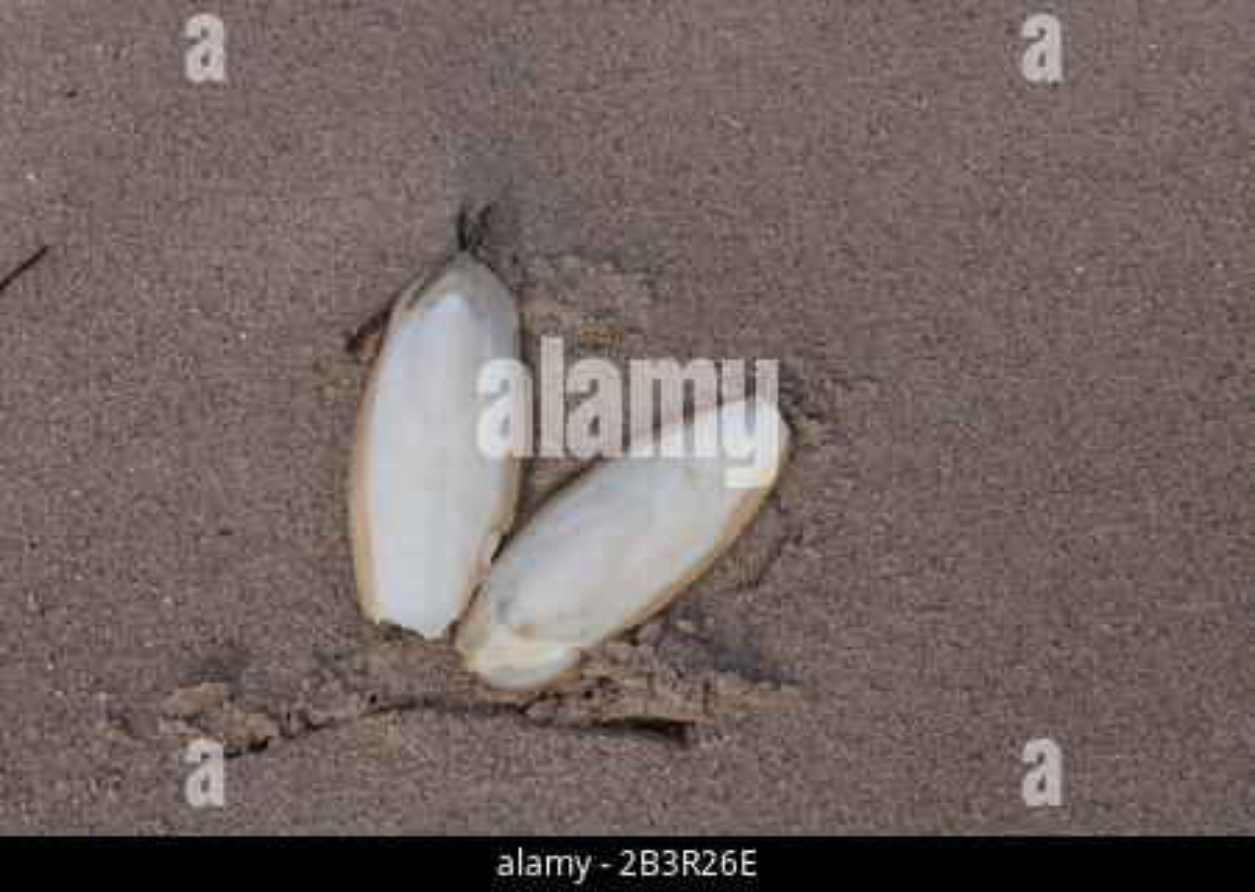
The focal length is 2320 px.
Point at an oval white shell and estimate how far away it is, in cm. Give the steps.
Position in the image: (430, 452)
Endpoints: (408, 628), (458, 257)
Size in the image = sqrt((458 - 408)**2 + (628 - 257)**2) = 374 px
Physical size ~ 13.8 cm
Depth = focal length * physical size / size in the image = 2320 * 13.8 / 374 = 85.6 cm
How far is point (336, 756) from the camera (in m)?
0.850
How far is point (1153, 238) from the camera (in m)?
0.902
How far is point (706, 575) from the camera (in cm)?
86.3
